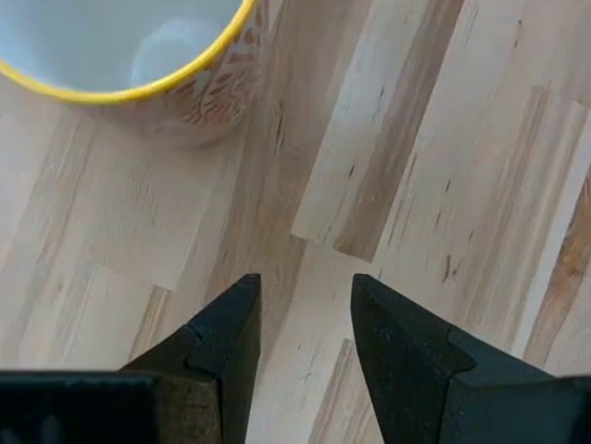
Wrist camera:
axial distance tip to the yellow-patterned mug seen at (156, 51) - 13 centimetres.
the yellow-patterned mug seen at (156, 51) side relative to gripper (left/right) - Left.
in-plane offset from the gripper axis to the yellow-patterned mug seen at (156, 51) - 7 centimetres left, 7 centimetres up.
